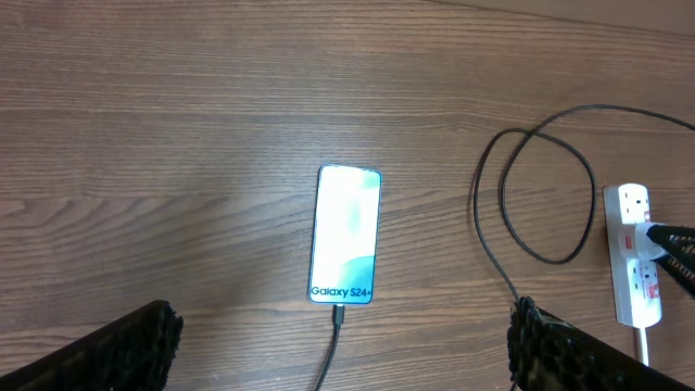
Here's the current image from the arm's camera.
- Does the phone come in wider than 4.7 centimetres? Write 1 for yes and 0 for no.
- 1
- Which horizontal direction in the frame leads the white adapter to the phone?
- Left.
